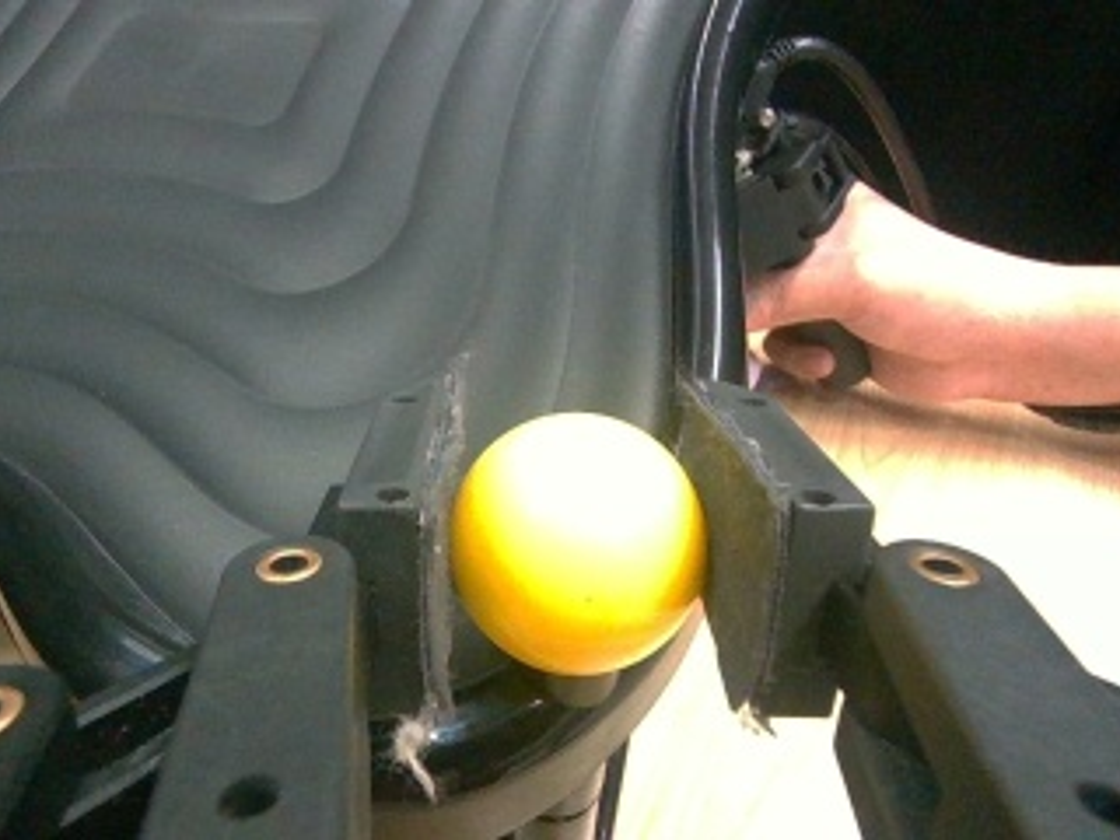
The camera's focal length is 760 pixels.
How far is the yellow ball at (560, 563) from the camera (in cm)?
9.7
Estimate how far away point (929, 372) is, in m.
0.306
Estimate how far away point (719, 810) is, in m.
0.197
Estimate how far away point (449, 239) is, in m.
0.184
